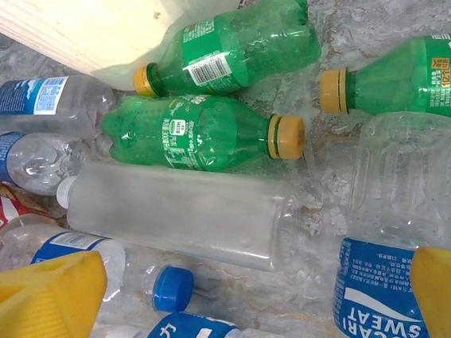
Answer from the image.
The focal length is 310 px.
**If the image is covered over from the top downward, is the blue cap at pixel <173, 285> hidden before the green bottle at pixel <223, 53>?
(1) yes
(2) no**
2

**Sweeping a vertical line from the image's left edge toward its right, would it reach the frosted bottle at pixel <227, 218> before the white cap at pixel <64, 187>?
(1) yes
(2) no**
2

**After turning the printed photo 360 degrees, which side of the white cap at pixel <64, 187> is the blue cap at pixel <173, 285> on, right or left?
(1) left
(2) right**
2

